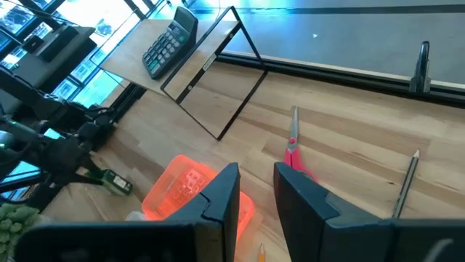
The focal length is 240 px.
With the camera unmoved, the horizontal direction the pencil at (414, 162) must move in to be centred is left.
Horizontally, the gripper falls on this side of the red-handled scissors at (293, 159) in the photo: left
